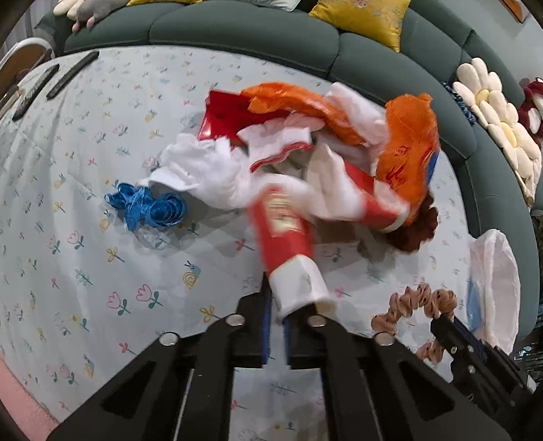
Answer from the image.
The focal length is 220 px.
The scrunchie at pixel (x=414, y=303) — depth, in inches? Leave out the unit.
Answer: 5.2
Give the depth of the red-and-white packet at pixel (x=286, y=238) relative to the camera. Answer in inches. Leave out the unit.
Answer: 4.1
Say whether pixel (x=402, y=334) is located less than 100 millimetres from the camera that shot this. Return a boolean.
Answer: False
